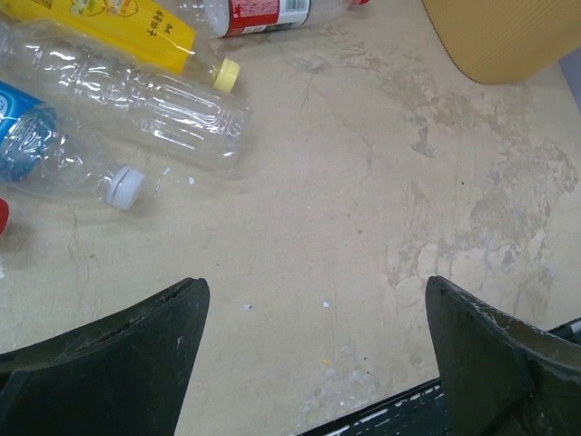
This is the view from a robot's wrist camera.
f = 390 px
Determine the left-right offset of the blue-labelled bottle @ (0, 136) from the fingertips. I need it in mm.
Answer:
left 205
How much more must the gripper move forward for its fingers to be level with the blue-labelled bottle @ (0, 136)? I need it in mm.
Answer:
123
